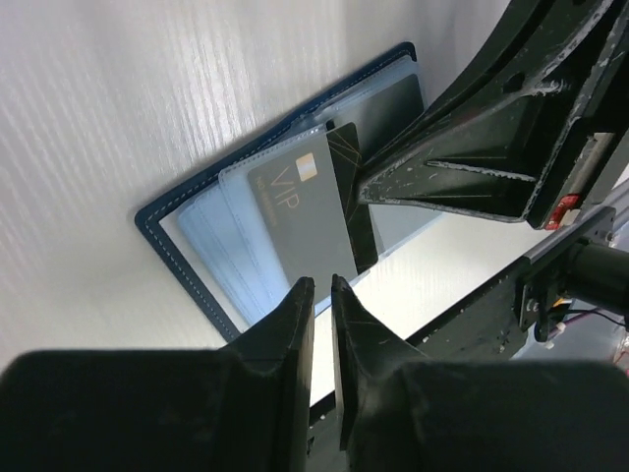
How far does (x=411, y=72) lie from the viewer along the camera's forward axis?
19.0 centimetres

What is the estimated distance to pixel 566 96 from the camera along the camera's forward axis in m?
0.147

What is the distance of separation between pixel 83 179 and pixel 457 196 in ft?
0.519

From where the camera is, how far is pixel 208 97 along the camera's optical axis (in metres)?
0.146

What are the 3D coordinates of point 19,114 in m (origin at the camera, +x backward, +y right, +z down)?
(-0.115, -0.091, -0.037)

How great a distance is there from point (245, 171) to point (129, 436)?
0.134 metres

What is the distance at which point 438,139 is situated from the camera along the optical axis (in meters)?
0.164

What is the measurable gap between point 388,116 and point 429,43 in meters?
0.054

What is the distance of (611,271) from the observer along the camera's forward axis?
366 millimetres

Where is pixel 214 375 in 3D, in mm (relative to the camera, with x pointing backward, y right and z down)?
(-33, -9, 12)

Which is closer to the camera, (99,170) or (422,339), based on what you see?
(99,170)

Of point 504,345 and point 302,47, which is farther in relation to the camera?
point 504,345

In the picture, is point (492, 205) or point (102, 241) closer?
point (102, 241)

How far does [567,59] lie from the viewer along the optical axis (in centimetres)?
14.3

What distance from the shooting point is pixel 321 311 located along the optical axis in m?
0.211

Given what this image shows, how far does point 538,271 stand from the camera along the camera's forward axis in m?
0.367

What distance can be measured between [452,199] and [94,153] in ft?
0.500

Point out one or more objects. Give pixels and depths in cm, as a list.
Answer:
- glossy dark credit card (346, 157): 18.0 cm
- grey VIP card (300, 211): 17.6 cm
